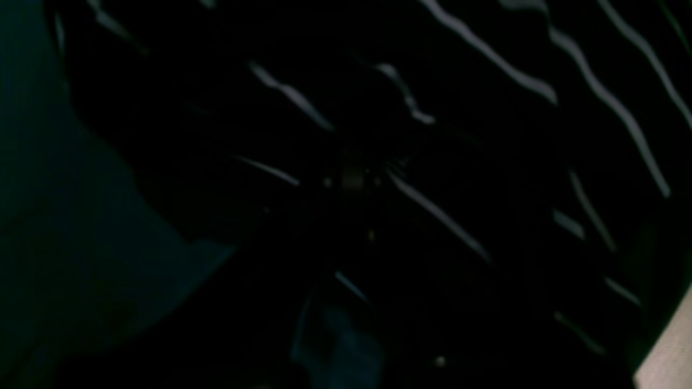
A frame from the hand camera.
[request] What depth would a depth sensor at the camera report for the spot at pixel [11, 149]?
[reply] 0.104 metres
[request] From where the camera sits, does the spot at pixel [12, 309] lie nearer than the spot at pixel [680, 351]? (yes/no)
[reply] yes
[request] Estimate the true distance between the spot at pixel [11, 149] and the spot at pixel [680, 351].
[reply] 0.276 metres
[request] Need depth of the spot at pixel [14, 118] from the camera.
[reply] 0.105 metres
